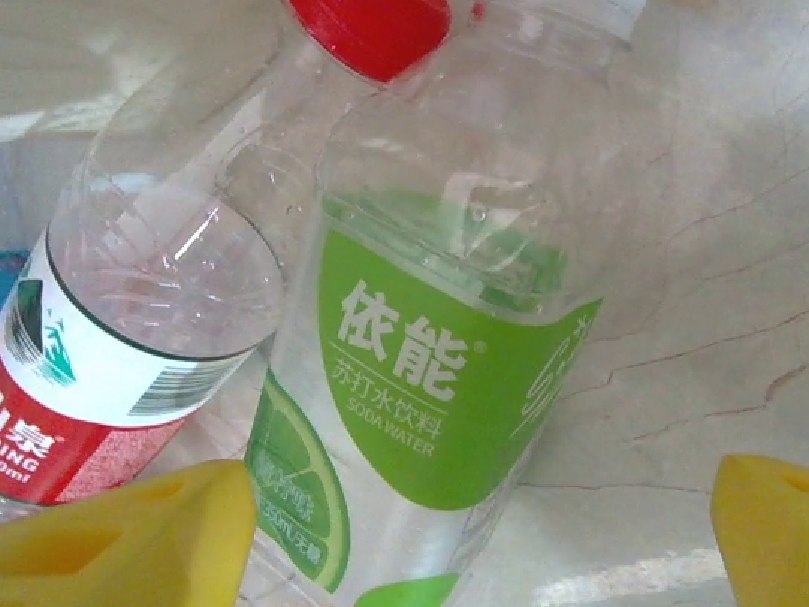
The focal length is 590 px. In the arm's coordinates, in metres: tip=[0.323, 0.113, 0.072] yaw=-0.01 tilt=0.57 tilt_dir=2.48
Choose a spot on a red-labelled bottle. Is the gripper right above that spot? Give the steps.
Red-labelled bottle: at (135, 325)
Going straight down, the gripper lands at: (519, 450)
Gap right in the image ≈ -0.091 m
Gap up in the image ≈ 0.017 m
Image right, in the arm's axes = (cos(yaw), sin(yaw)) = (cos(-0.01), sin(-0.01)) = (1.000, -0.010)
Image up, in the arm's axes = (-sin(yaw), cos(yaw)) = (0.010, 1.000)
Move = gap right × image right + gap up × image up = -0.091 × (1.000, -0.010) + 0.017 × (0.010, 1.000) = (-0.091, 0.018) m
New position = tip + move = (0.323, 0.113) + (-0.091, 0.018) = (0.232, 0.131) m
Length of the move = √((-0.091)² + 0.018²) = 0.093 m
Lined up (within 0.02 m)? 0.093 ≥ 0.02, so no
